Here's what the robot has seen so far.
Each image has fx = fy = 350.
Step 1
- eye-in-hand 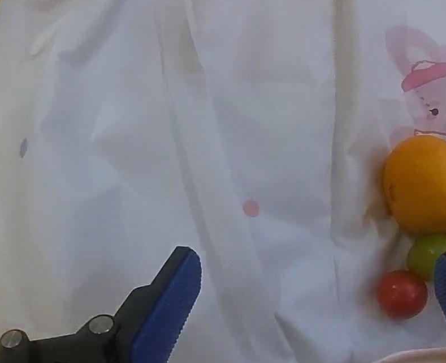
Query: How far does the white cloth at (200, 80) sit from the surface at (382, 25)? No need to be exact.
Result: 6 in
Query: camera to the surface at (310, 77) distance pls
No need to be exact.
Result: 8 in
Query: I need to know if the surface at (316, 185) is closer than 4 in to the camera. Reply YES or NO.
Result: NO
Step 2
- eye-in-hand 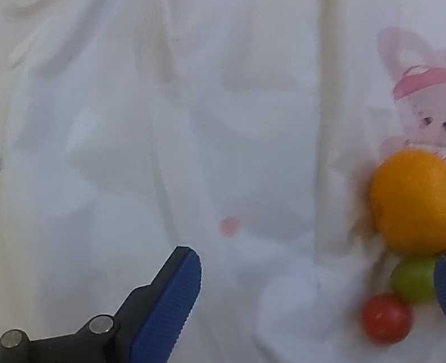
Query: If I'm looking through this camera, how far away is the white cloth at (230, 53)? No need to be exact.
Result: 8 in
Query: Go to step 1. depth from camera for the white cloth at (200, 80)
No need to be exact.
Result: 8 in
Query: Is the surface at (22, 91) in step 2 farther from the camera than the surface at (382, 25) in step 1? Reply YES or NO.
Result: NO
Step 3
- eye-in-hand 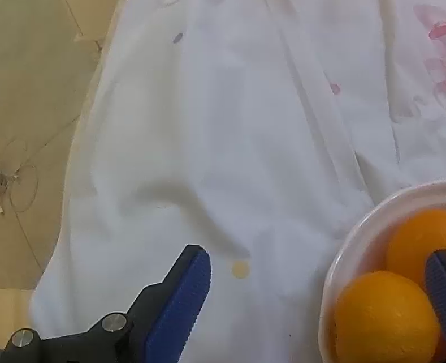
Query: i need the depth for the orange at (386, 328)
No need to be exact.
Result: 5 in
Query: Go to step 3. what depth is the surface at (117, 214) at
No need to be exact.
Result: 9 in
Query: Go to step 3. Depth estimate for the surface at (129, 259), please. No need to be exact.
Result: 8 in
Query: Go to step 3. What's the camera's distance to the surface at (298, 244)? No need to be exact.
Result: 8 in
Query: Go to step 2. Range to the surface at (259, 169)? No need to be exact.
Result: 8 in
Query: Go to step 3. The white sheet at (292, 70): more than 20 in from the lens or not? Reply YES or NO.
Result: NO
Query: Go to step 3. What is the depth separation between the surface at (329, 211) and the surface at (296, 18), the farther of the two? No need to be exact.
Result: 3 in
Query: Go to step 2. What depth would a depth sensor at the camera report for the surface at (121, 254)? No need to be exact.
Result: 7 in
